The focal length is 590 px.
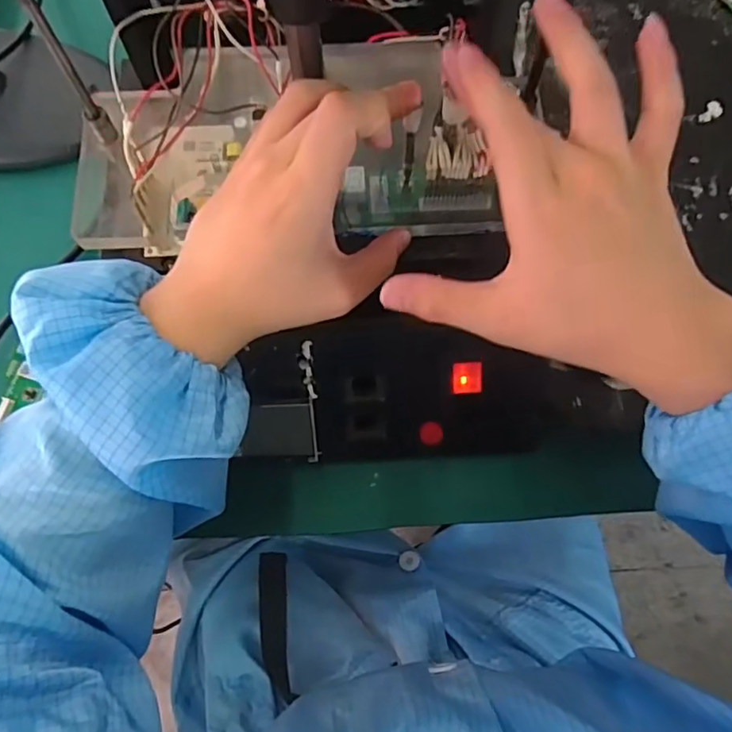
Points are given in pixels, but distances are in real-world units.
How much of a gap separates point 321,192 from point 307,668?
40.8cm

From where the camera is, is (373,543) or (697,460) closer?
(697,460)

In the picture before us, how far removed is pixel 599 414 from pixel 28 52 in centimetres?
52.6

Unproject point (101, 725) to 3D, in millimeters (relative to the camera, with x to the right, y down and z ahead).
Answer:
(-115, 157, 249)

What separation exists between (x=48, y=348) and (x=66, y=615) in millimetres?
117

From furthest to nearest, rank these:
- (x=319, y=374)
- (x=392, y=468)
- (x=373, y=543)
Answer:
(x=373, y=543), (x=392, y=468), (x=319, y=374)

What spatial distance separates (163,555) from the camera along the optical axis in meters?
0.306

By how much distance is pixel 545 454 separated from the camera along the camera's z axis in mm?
366

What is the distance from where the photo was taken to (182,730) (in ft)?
1.833

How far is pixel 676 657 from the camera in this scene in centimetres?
97.4

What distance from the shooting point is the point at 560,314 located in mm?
252

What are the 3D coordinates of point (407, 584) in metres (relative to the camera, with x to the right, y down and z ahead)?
(0.039, 0.202, 0.527)

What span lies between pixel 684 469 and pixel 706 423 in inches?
0.88

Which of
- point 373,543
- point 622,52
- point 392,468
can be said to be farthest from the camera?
point 373,543

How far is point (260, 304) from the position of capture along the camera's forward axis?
0.269 metres

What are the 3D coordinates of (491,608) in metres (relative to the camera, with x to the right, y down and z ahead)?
(0.115, 0.222, 0.522)

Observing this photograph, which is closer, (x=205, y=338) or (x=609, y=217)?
(x=609, y=217)

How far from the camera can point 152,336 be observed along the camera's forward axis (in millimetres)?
259

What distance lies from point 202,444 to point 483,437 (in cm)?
19.1

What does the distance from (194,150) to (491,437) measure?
254 mm

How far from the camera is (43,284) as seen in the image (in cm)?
26.5

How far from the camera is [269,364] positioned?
339mm

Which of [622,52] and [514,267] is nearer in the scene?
[514,267]
